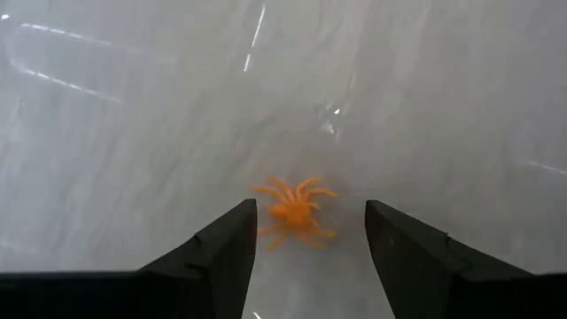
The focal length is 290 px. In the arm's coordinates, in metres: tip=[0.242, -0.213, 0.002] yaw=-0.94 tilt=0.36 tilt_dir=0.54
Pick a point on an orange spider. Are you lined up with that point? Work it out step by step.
Orange spider: pixel (295, 211)
Spot straight below the gripper: (311, 210)
Gap right in the picture ≈ -0.006 m
Gap up in the picture ≈ 0.000 m
Picture right, in the arm's axes = (cos(yaw), sin(yaw)) = (cos(-0.94), sin(-0.94)) = (0.590, -0.808)
Picture up, in the arm's axes = (-sin(yaw), cos(yaw)) = (0.808, 0.590)
Move = gap right × picture right + gap up × picture up = -0.006 × (0.590, -0.808) + 0.000 × (0.808, 0.590) = (-0.004, 0.005) m
New position = tip + move = (0.242, -0.213) + (-0.004, 0.005) = (0.238, -0.208) m
Distance to move = √((-0.004)² + 0.005²) = 0.006 m
Lined up (within 0.02 m)? 0.006 < 0.02, so yes
